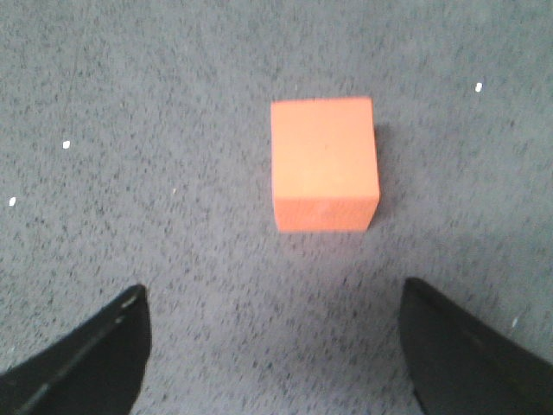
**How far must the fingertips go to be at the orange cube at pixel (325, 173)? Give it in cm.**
about 13.2 cm

